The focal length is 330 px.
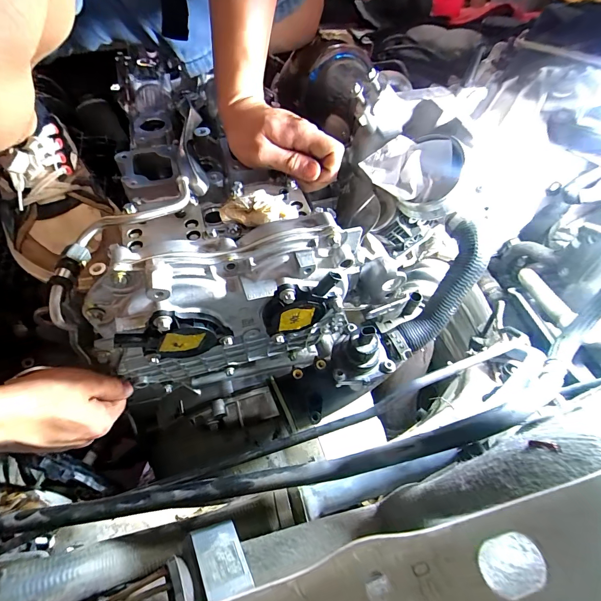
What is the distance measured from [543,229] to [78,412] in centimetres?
63.6

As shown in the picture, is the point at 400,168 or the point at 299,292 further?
the point at 400,168

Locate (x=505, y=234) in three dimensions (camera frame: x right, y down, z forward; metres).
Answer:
(0.325, -0.106, 0.544)

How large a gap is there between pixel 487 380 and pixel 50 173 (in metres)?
0.57

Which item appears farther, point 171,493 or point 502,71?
point 502,71

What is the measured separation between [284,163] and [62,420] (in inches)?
11.70

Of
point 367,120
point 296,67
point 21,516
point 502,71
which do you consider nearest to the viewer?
point 21,516

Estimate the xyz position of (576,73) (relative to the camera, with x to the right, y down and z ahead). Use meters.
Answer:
(0.339, -0.280, 0.428)

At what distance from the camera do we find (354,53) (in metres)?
0.50

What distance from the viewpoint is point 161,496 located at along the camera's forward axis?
19.7 cm

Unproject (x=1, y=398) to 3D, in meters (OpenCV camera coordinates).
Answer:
(-0.223, 0.072, 0.230)

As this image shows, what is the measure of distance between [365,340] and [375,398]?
0.26 meters

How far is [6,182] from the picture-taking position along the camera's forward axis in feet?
1.09

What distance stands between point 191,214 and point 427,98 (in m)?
0.27

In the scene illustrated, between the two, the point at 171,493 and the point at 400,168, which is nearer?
the point at 171,493

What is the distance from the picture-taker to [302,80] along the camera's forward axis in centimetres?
51.1

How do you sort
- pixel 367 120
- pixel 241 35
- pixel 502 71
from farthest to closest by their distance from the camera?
1. pixel 502 71
2. pixel 367 120
3. pixel 241 35

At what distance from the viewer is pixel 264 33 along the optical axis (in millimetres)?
306

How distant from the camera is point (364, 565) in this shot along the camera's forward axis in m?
0.07

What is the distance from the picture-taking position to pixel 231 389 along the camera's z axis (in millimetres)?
427

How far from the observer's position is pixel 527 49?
0.44m

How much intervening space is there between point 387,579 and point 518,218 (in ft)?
1.92

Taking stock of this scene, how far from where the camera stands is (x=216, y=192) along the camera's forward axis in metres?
0.34
